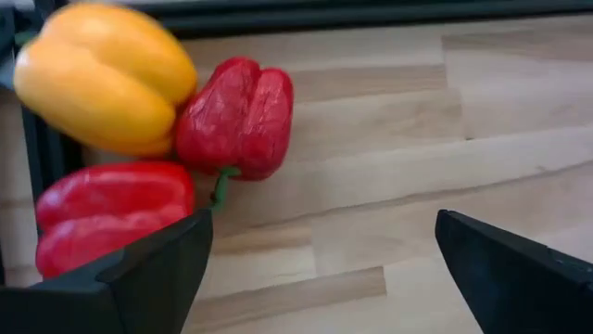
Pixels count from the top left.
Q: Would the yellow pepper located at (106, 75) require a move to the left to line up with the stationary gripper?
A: No.
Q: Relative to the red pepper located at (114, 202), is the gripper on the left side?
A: No.
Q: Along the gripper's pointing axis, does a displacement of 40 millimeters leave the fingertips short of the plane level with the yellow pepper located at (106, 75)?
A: Yes.
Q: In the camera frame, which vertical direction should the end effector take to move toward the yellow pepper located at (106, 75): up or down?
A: up
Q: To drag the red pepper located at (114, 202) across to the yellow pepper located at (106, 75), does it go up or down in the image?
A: up
